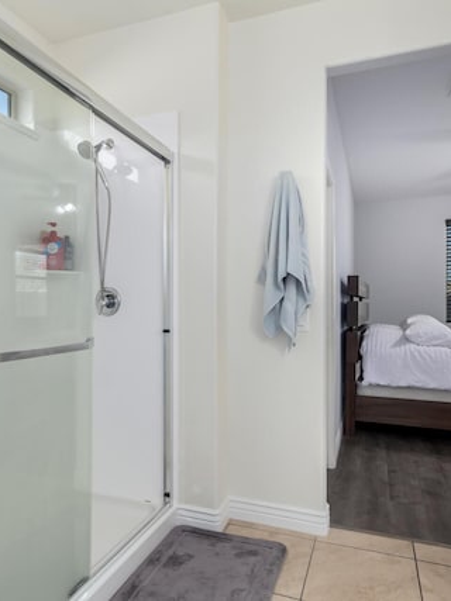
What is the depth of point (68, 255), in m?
1.431
